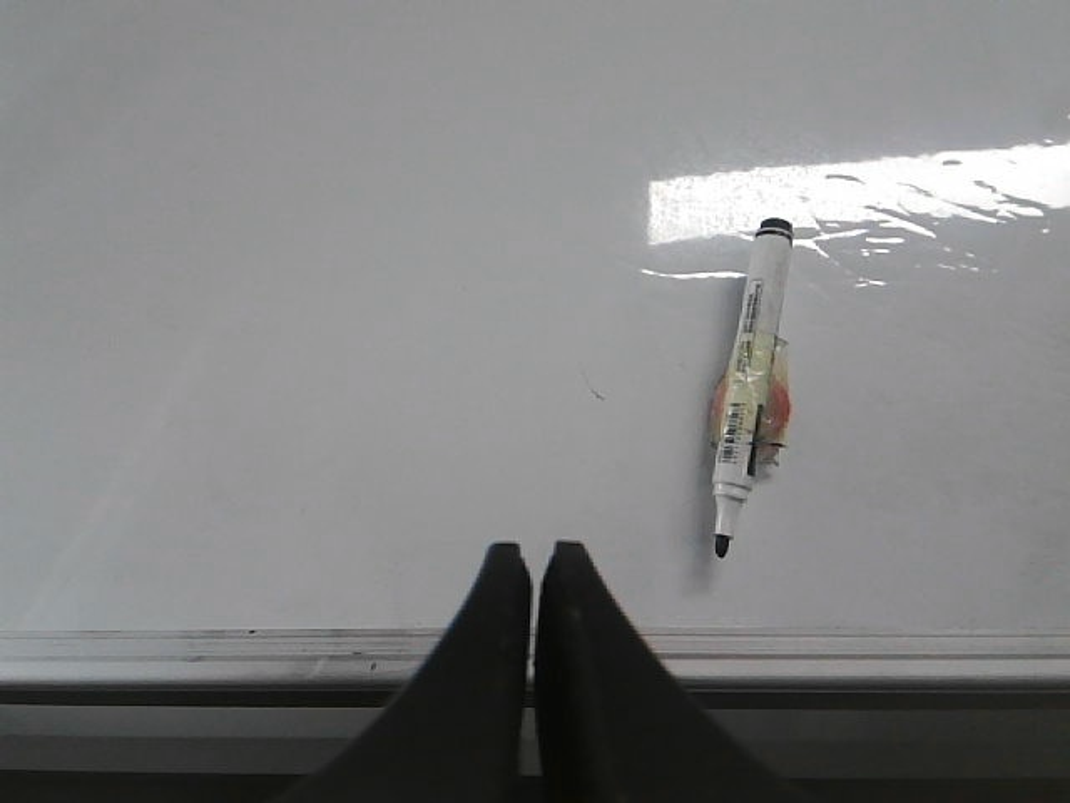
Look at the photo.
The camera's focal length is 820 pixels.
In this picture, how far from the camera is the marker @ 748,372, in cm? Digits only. 32.0
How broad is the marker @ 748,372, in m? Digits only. 0.016
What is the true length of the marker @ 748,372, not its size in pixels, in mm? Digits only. 138
